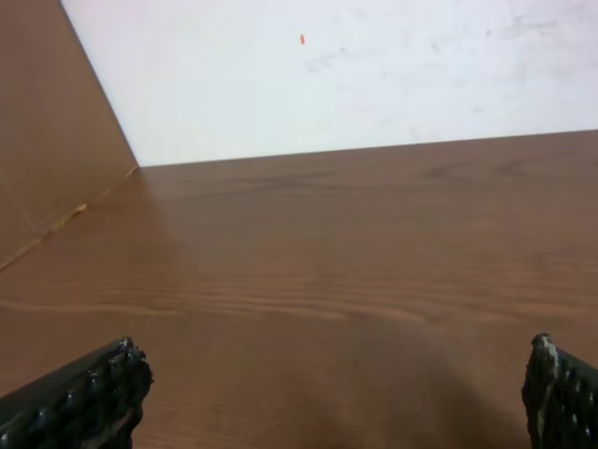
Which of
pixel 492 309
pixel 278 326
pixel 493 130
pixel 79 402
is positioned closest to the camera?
pixel 79 402

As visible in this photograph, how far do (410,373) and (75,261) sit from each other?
16.57 inches

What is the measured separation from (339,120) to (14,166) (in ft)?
1.43

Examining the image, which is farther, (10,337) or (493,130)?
(493,130)

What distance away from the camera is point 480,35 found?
0.49 m

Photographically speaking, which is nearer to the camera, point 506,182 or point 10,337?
point 10,337

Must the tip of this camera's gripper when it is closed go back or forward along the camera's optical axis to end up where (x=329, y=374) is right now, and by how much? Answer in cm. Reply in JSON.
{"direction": "forward", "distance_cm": 19.0}

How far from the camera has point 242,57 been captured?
594mm

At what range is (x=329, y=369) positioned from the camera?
0.29 metres

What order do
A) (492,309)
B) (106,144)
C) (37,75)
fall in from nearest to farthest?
(492,309), (37,75), (106,144)

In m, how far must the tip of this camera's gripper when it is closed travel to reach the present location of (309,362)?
0.21

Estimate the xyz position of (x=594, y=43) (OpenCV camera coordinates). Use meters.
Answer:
(0.361, -0.222, 0.456)

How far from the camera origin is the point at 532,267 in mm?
325

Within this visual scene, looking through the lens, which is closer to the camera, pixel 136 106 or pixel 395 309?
pixel 395 309

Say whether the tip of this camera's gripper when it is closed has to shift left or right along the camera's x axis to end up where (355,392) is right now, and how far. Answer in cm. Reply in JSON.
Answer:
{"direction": "right", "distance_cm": 3.0}

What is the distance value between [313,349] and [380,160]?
13.27 inches

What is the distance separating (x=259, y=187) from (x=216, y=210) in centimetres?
7.1

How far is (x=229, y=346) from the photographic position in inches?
13.04

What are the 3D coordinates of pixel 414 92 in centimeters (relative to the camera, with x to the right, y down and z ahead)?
(16.1, -18.3, 55.1)

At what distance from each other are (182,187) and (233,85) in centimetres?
17.2

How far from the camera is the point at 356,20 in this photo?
522 millimetres

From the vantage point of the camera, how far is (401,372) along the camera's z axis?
272 millimetres

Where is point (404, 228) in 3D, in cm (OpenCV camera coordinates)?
(11.0, 0.4, 41.3)

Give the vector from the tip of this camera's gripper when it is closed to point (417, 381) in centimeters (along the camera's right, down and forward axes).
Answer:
(7.1, 7.1, 16.8)

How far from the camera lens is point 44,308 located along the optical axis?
0.44m

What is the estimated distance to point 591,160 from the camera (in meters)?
0.45

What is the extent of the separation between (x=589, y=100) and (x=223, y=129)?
0.53 metres
